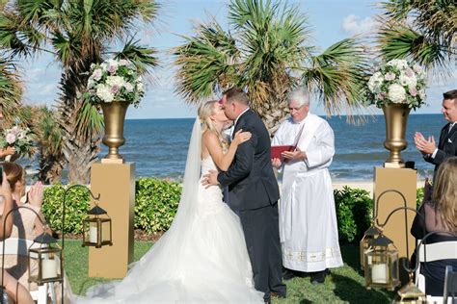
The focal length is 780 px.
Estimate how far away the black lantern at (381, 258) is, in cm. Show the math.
Edge pixels: (381, 233), (383, 288)
Physical span ≈ 28.2 cm
Apparent span = sqrt((383 - 381)^2 + (288 - 233)^2) = 55 px
Distance from the camera = focal length * physical span / apparent span = 780 * 28.2 / 55 = 399.9 cm
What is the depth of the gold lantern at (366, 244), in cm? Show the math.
Edge pixels: (378, 228), (360, 268)
Physical span ≈ 25.7 cm
Apparent span = sqrt((378 - 360)^2 + (268 - 228)^2) = 44 px
Distance from the camera = focal length * physical span / apparent span = 780 * 25.7 / 44 = 455.6 cm
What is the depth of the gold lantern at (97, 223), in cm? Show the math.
Edge pixels: (97, 204), (97, 247)
Physical span ≈ 30.4 cm
Apparent span = 247 - 204 = 43 px
Distance from the camera = focal length * physical span / apparent span = 780 * 30.4 / 43 = 551.4 cm
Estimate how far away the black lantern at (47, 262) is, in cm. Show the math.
Edge pixels: (45, 233), (45, 283)
Physical span ≈ 28.2 cm
Apparent span = 283 - 233 = 50 px
Distance from the camera = focal length * physical span / apparent span = 780 * 28.2 / 50 = 439.9 cm
